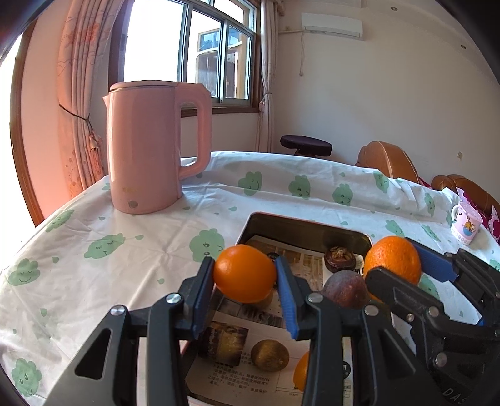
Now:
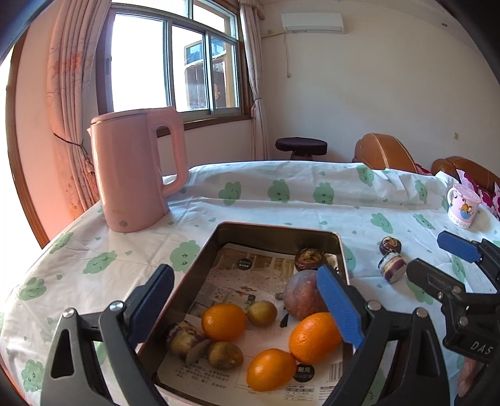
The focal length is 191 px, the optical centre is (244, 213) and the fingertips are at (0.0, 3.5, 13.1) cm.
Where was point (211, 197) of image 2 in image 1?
[230, 185]
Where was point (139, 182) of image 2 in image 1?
[156, 160]
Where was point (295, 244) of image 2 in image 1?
[322, 241]
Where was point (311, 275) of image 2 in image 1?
[352, 279]
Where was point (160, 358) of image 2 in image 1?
[189, 364]
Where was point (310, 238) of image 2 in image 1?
[336, 237]
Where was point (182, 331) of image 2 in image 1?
[221, 330]
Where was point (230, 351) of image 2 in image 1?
[281, 350]
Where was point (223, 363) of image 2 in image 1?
[272, 363]
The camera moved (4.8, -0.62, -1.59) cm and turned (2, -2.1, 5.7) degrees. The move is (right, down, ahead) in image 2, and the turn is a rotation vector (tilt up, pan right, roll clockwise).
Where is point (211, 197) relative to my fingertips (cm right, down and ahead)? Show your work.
Same point in image 1: (230, 185)
Lens distortion: small
Without the rotation = (230, 185) rotated by (-2, 2.1, -5.7) degrees = (235, 193)
Parallax in x = 235 - 211 = 24 px
Pixels from centre = 235 - 244 = -9 px
Depth = (focal length * move right - pixels from centre * move ahead) / parallax = (191 * 4.8 - (-9) * (-1.59)) / 24 = (916.8 - 14.31) / 24 = 902.49 / 24 = 37.6 cm
Right of the camera = (x - centre x) * depth / focal length = (211 - 244) * 37.6 / 191 = -6.5 cm
Down from the camera = (y - centre y) * depth / focal length = (197 - 213) * 37.6 / 191 = -3.1 cm
Offset = (right, down, depth) - fingertips = (-6.5, -3.1, 37.6) - (0.0, 3.5, 13.1) = (-6.5, -6.6, 24.5) cm
Is that point where the fingertips would close? no
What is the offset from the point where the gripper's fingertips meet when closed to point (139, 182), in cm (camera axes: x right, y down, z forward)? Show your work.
Same point in image 1: (156, 160)
Lens distortion: too large to triangulate
Depth ~ 29.3 cm
Right of the camera ~ -18.3 cm
Down from the camera ~ -5.5 cm
Offset = (right, down, depth) - fingertips = (-18.3, -5.5, 29.3) - (0.0, 3.5, 13.1) = (-18.3, -9.0, 16.2) cm
Is that point where the fingertips would close? no
